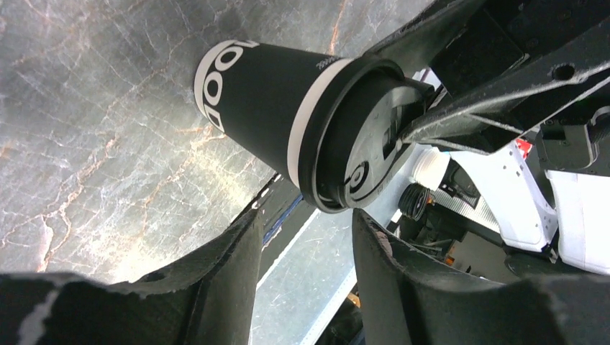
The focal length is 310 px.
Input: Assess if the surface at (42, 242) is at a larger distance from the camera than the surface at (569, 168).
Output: Nope
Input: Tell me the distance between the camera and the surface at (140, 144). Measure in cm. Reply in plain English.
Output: The surface at (140, 144) sits 19.4 centimeters from the camera.
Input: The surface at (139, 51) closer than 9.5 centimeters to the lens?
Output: Nope
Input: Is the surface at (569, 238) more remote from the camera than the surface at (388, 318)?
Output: Yep
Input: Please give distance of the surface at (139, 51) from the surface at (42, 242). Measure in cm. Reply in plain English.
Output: The segment joining the surface at (139, 51) and the surface at (42, 242) has a length of 12.0 centimeters.
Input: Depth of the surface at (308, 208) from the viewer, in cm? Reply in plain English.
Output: The surface at (308, 208) lies at roughly 40.5 centimeters from the camera.
